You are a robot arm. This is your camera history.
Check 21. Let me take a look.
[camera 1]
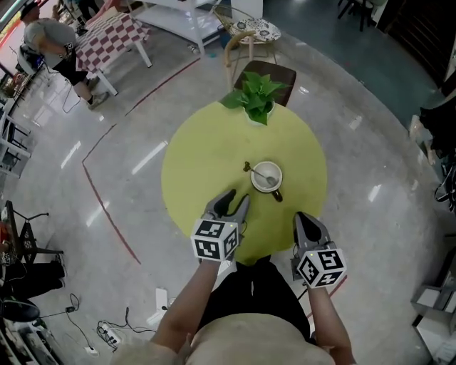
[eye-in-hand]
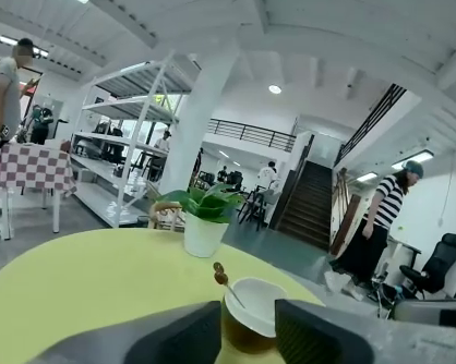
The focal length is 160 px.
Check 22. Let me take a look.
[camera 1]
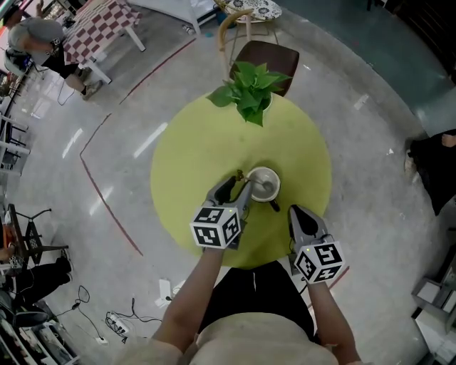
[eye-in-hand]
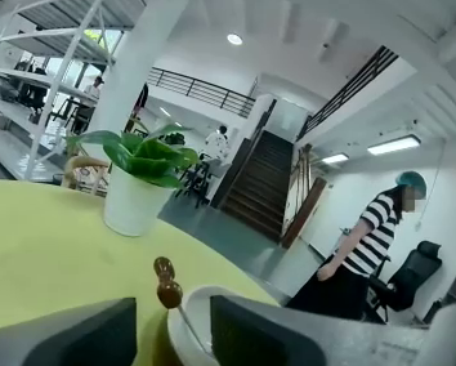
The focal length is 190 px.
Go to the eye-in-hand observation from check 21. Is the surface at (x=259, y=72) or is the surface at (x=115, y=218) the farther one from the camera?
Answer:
The surface at (x=259, y=72)
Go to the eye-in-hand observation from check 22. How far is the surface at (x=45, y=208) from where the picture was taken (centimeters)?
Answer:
20 cm
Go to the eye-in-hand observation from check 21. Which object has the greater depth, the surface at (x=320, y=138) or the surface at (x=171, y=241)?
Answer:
The surface at (x=320, y=138)
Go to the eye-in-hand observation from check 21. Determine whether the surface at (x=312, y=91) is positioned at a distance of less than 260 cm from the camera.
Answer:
Nope
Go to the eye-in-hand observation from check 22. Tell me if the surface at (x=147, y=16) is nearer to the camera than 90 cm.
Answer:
Nope
